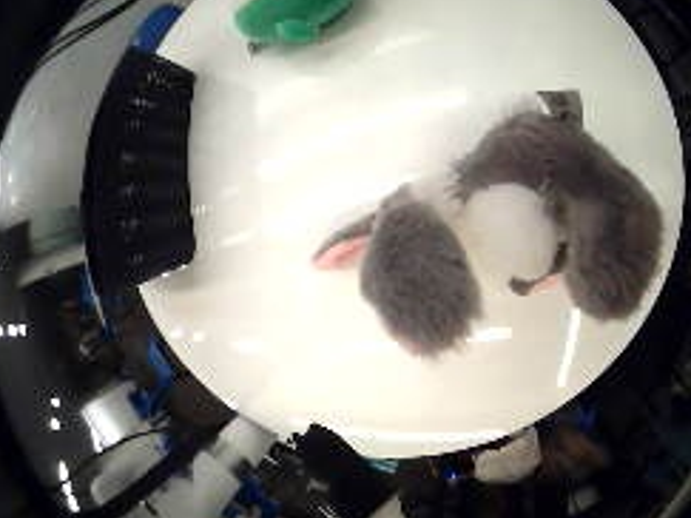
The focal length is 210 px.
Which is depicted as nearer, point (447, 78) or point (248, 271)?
point (447, 78)

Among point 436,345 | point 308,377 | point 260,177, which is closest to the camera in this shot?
point 436,345

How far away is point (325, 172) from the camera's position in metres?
0.18

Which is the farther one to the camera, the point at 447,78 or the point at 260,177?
the point at 260,177

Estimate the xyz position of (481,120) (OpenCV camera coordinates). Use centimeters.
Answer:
(9.7, -10.4, 12.0)

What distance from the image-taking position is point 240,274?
24.6 cm

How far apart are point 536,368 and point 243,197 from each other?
34.2cm

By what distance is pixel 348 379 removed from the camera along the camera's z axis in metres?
0.21

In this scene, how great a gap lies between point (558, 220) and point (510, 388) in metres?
0.18

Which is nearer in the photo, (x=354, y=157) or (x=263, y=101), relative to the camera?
(x=354, y=157)

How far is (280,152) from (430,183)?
0.470ft

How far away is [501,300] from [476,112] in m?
0.15

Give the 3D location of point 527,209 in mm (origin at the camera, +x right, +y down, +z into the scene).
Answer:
(70, -21, 64)

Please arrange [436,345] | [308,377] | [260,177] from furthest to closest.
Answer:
[308,377], [260,177], [436,345]

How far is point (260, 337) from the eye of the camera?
0.26m

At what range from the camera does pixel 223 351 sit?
301 mm

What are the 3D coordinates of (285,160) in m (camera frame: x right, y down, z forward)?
(-0.058, -0.093, 0.192)

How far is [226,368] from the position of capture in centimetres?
31.1

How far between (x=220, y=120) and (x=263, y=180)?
119 mm

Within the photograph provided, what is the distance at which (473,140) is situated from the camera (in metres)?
0.13

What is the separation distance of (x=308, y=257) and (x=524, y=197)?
0.572ft

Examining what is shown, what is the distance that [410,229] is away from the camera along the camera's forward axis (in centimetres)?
7.2

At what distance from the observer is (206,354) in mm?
331
